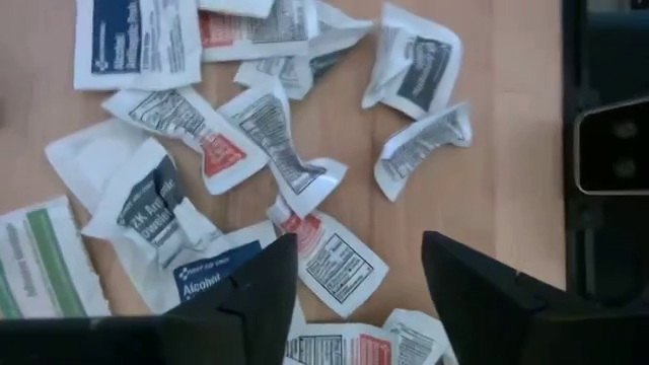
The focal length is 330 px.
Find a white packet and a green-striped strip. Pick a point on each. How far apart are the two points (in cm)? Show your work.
White packet: pixel (138, 49), depth ≈ 13.5 cm
Green-striped strip: pixel (71, 305), depth ≈ 12.5 cm
Difference across the image ≈ 10.5 cm
Depth difference = 13.5 - 12.5 = 1.0 cm
Distance = √(difference across the image² + depth difference²) = √(10.5² + 1.0²) = 10.5 cm
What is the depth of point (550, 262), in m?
0.174
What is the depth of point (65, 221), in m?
0.127
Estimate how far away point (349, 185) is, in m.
0.152
